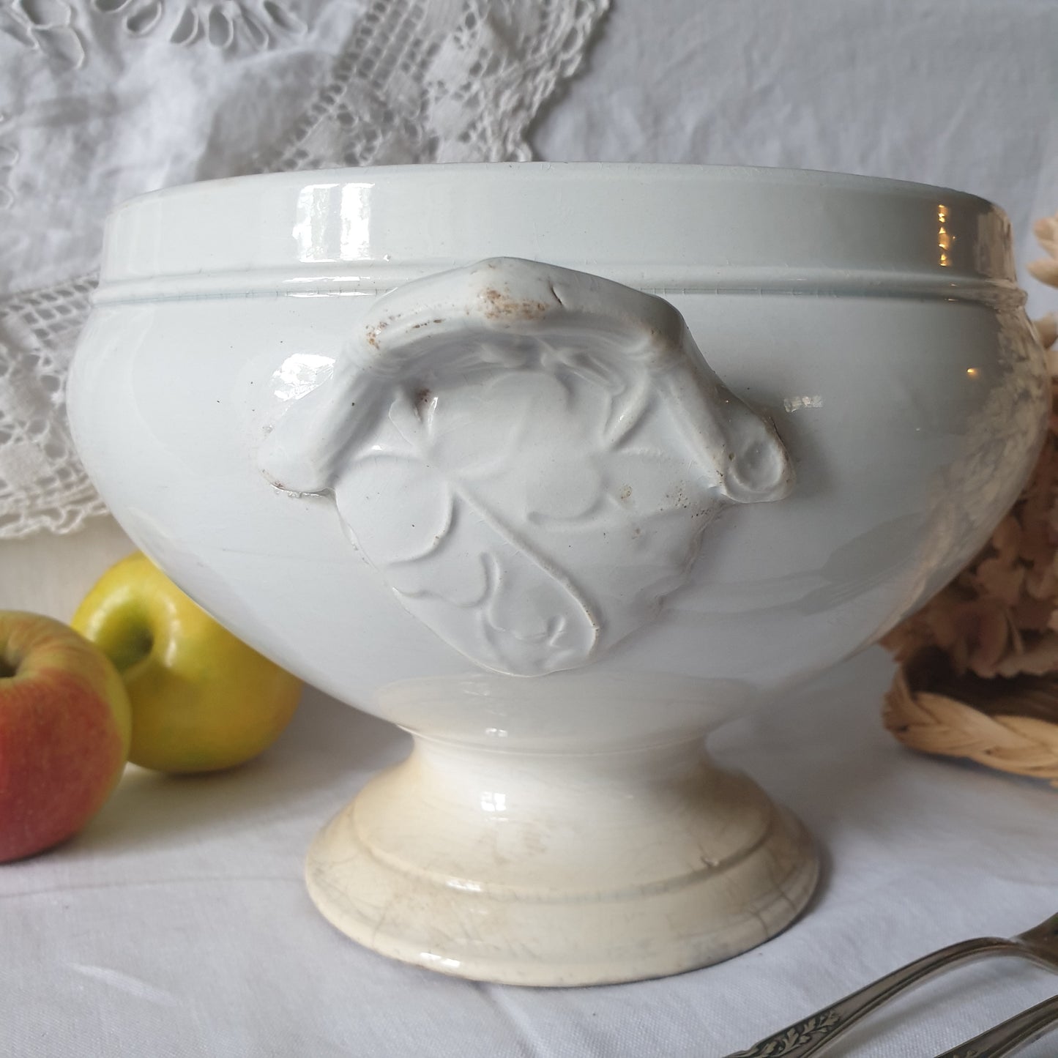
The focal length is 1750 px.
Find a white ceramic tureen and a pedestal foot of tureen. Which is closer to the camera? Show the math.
White ceramic tureen: at (559, 504), depth ≈ 36.8 cm
Pedestal foot of tureen: at (561, 865), depth ≈ 45.6 cm
Comparison: 36.8 < 45.6
Closer to the camera: white ceramic tureen
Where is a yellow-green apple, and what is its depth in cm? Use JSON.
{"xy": [183, 673], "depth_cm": 56.6}
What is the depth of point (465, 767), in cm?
47.2
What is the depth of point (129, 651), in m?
0.585
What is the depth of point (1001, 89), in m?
0.683
